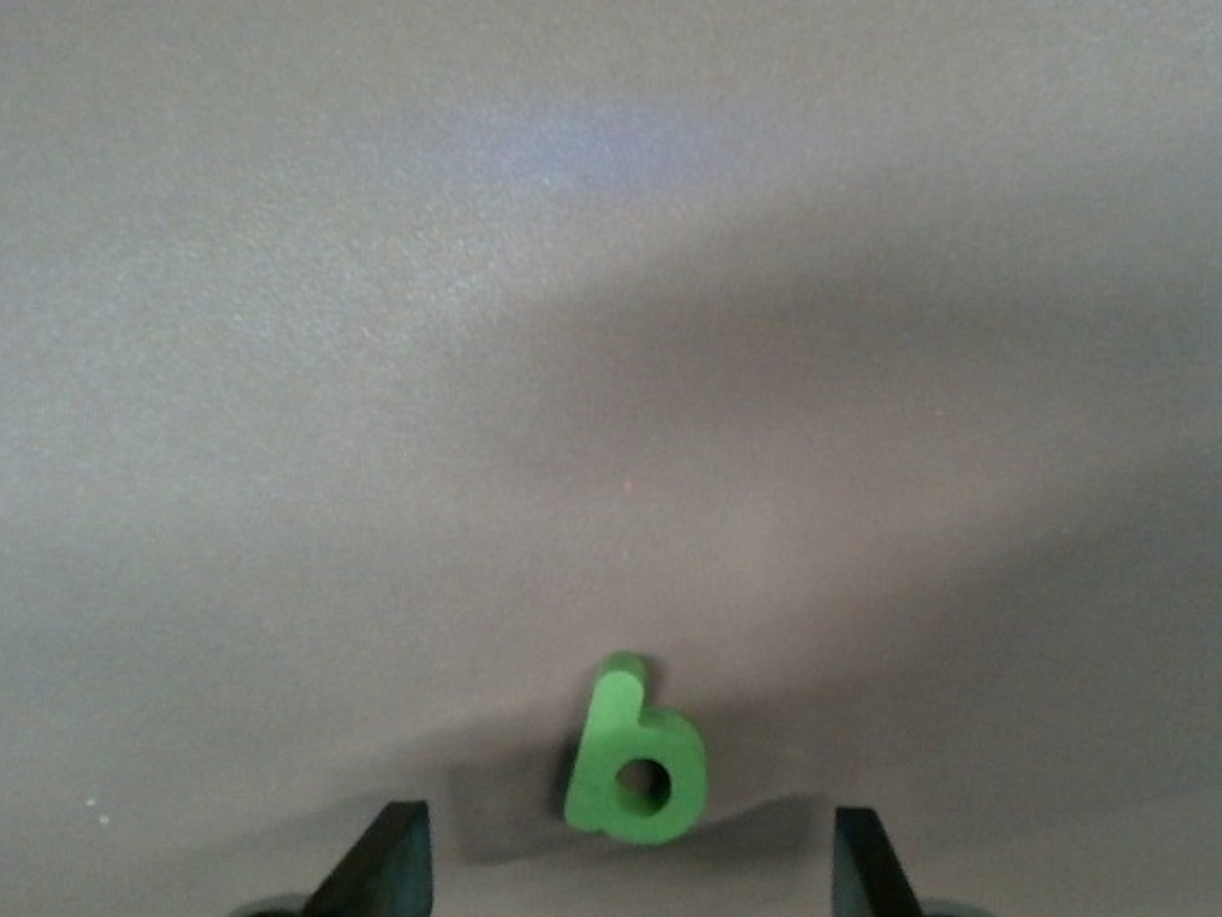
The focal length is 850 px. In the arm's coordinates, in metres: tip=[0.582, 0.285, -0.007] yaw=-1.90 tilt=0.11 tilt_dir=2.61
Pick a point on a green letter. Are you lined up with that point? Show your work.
Green letter: at (635, 757)
Where the gripper would land: (638, 838)
Error right in the image ≈ 0.001 m
Error up in the image ≈ 0.022 m
Image right, in the arm's axes = (cos(yaw), sin(yaw)) = (cos(-1.90), sin(-1.90)) = (-0.323, -0.946)
Image up, in the arm's axes = (-sin(yaw), cos(yaw)) = (0.946, -0.323)
Move = error right × image right + error up × image up = 0.001 × (-0.323, -0.946) + 0.022 × (0.946, -0.323) = (0.020, -0.008) m
New position = tip + move = (0.582, 0.285) + (0.020, -0.008) = (0.602, 0.277) m
Length of the move = √(0.020² + (-0.008)²) = 0.022 m
Lined up (within 0.02 m)? 0.022 ≥ 0.02, so no
